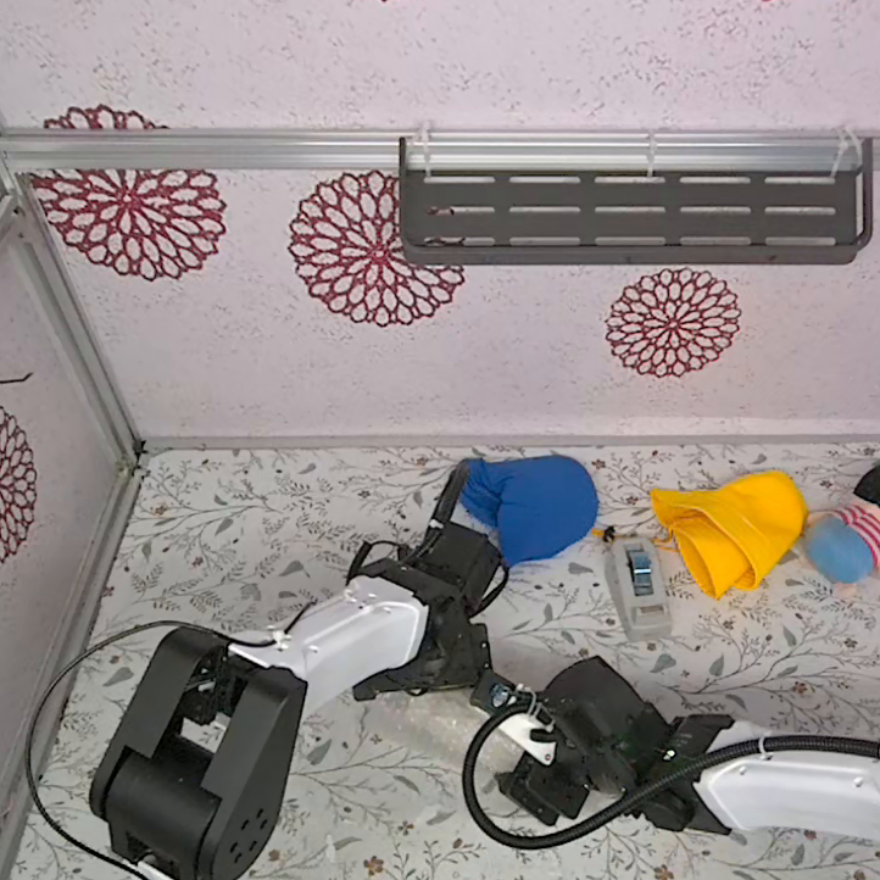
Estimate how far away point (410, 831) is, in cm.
90.1
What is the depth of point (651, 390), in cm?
123.5
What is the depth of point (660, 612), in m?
1.021
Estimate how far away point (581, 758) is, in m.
0.765
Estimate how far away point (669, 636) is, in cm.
104.6
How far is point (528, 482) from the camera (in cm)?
115.5
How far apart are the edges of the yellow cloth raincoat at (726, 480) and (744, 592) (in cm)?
15.2
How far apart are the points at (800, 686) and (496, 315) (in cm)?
57.0
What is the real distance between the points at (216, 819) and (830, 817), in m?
0.371
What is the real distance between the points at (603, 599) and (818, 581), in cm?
26.3
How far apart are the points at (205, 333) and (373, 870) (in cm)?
68.1
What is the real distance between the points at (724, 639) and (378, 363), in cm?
55.8
